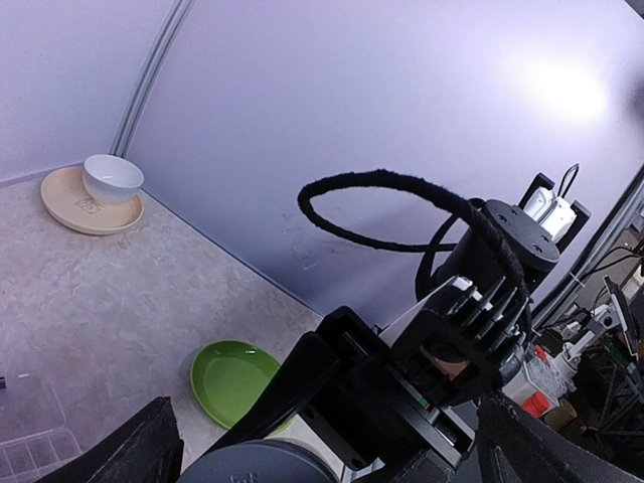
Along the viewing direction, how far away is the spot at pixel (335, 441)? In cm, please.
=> Maybe 16.9 centimeters.
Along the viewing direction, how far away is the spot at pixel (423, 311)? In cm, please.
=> Maybe 10.1 centimeters.
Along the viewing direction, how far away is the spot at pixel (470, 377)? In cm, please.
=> Maybe 9.9 centimeters.
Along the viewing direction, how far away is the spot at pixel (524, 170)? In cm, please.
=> Maybe 59.6 centimeters.
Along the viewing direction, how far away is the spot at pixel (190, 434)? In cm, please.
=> Maybe 34.4 centimeters.
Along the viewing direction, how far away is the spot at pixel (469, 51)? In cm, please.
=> Maybe 55.0 centimeters.
